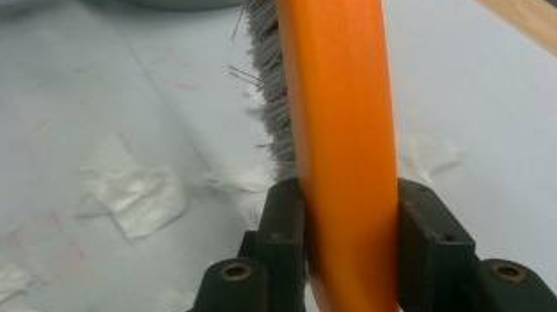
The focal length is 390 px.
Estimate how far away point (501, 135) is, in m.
0.278
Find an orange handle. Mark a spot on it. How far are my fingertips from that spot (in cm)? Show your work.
Where the fingertips would meet: at (343, 211), depth ~ 11.2 cm
Orange handle: at (329, 7), depth ~ 7.9 cm
Ahead = object depth - fingertip depth = 7.9 - 11.2 = -3.3 cm
Right of the fingertips ~ -0.6 cm
Down from the fingertips ~ -4.4 cm
Total distance = sqrt(ahead**2 + right**2 + down**2) = sqrt((-3.3)**2 + (-0.6)**2 + (-4.4)**2) = 5.5 cm
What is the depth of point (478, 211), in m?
0.244
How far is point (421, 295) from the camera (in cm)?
7.7
